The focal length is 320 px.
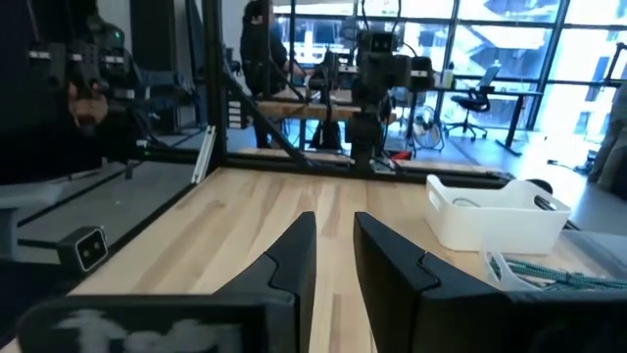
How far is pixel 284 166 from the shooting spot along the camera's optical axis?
0.793m

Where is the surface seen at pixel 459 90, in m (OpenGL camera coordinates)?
(2.010, 1.144, -4.314)

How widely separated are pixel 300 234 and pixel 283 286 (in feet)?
0.086

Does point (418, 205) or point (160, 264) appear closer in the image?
point (160, 264)

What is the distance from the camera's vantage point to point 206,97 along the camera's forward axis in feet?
2.501

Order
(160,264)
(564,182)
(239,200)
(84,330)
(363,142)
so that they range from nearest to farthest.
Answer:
1. (84,330)
2. (160,264)
3. (239,200)
4. (363,142)
5. (564,182)

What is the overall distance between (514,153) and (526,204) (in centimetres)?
407.3

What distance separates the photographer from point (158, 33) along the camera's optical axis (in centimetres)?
307.6

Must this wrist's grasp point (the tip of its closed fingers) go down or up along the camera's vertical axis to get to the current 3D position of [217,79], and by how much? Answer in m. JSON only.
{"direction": "up", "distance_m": 0.240}

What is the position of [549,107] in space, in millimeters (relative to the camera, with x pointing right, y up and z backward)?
(3129, 890, -4164)

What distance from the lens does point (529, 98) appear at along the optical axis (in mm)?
4213

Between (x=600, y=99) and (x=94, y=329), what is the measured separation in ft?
17.668

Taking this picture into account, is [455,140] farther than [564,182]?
Yes

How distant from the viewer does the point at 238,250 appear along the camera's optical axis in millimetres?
477

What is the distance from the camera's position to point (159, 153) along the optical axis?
843 millimetres

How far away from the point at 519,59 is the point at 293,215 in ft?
15.637

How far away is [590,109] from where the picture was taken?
4039 millimetres

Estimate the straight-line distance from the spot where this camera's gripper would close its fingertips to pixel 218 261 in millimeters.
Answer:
383

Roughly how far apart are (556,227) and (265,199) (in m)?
0.497

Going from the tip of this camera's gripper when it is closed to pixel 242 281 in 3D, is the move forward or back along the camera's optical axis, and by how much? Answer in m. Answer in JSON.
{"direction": "back", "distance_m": 0.047}

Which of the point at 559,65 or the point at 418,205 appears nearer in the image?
the point at 418,205

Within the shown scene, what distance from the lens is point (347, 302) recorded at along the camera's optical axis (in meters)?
0.388

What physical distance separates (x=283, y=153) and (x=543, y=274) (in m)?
0.652

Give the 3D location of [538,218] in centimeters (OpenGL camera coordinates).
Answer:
(33.8, -6.4, -47.1)

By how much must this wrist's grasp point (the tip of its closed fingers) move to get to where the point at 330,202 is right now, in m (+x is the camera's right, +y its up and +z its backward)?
(0.027, -0.037, -0.537)

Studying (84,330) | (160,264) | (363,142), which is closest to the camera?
(84,330)

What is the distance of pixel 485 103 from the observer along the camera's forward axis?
4304mm
